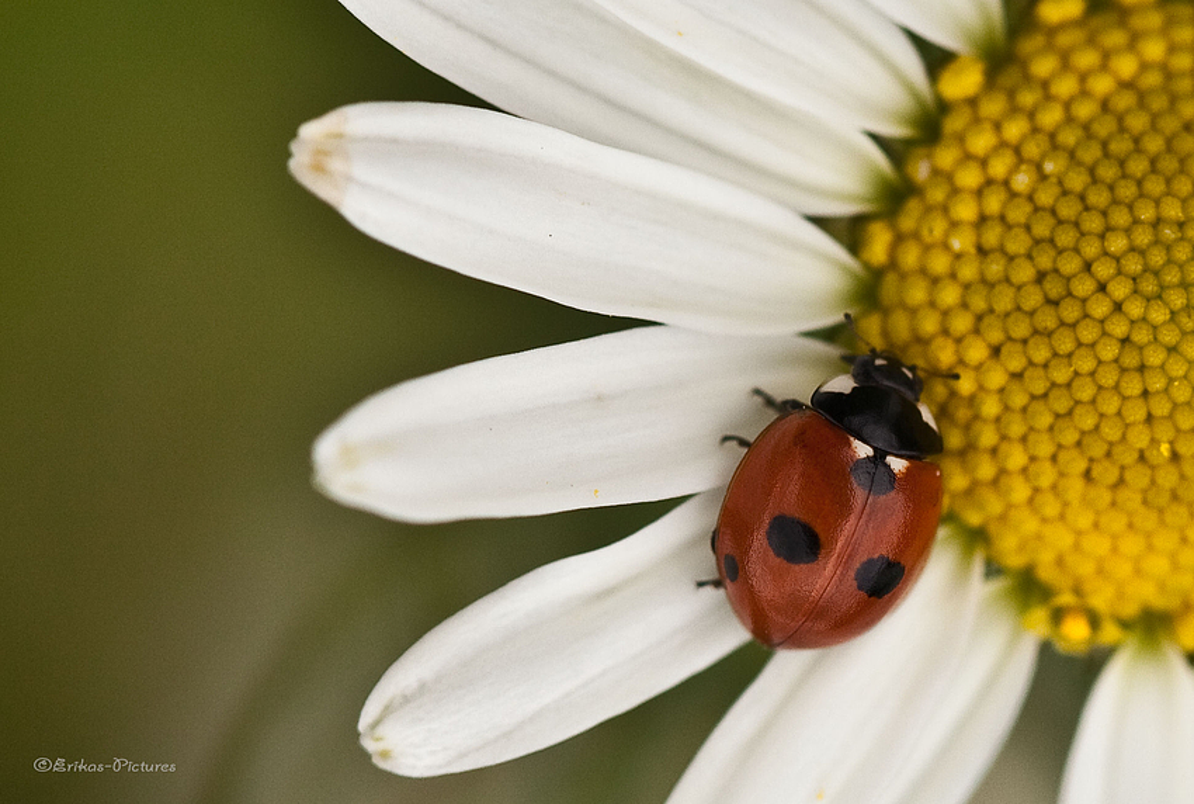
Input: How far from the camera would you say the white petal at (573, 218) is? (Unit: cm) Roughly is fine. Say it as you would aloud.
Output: four centimetres
